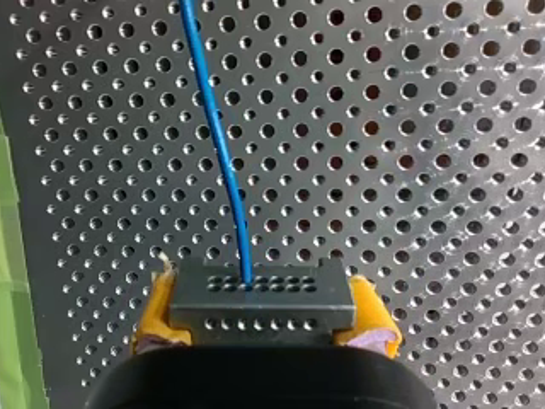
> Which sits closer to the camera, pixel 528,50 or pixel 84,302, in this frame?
Pixel 528,50.
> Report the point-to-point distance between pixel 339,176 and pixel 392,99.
5.3 centimetres.
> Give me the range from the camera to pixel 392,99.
29.2 centimetres.
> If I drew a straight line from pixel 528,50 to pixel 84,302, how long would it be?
32.4 centimetres.
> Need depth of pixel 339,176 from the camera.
31.0 centimetres.
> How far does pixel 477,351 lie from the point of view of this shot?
33.4 centimetres.
